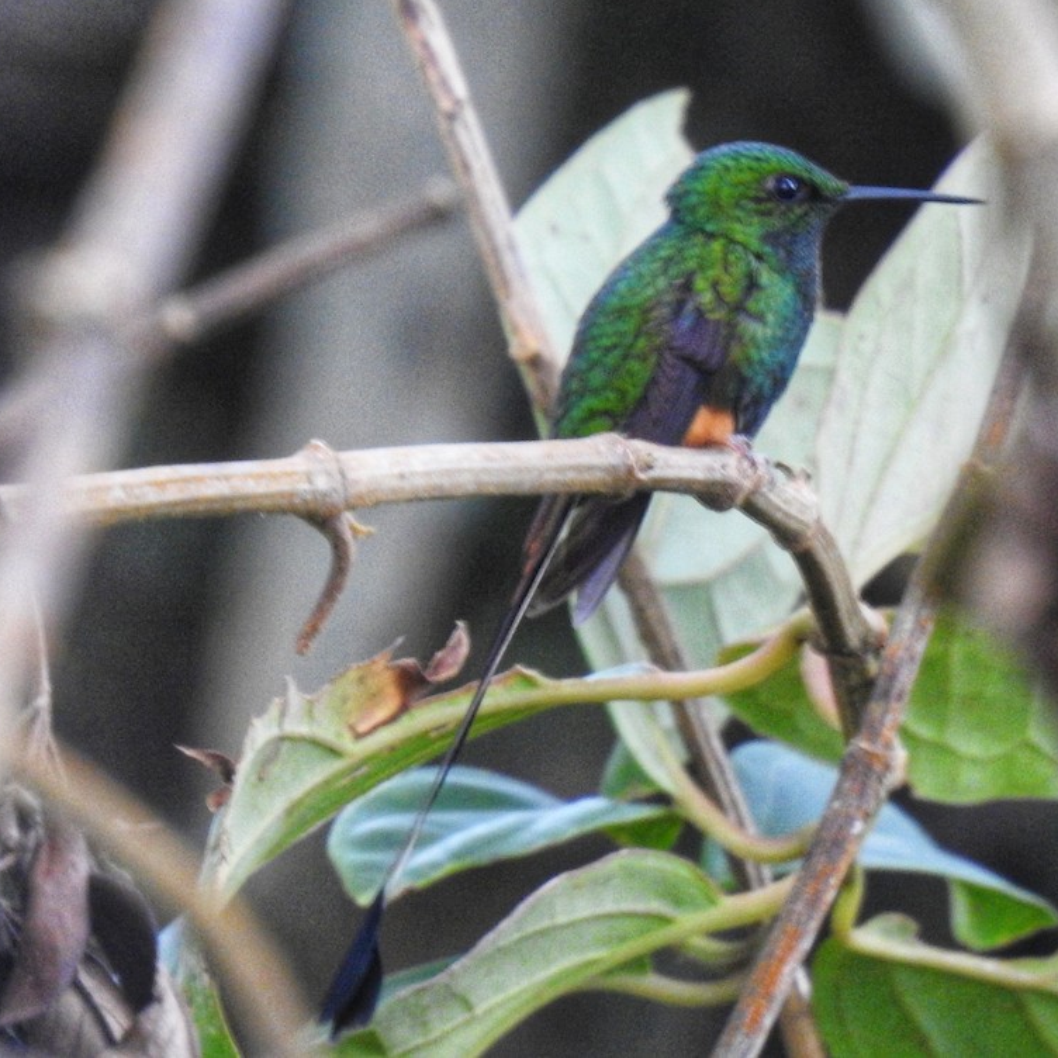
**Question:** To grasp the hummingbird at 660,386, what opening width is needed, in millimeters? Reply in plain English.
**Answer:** Approximately 24 millimeters.

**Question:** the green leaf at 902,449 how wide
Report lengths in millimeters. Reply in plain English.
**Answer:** Just about 40 millimeters.

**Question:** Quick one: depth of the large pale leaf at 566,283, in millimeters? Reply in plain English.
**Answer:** Its depth is about 289 millimeters.

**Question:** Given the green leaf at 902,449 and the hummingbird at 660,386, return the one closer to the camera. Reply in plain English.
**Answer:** The green leaf is nearer.

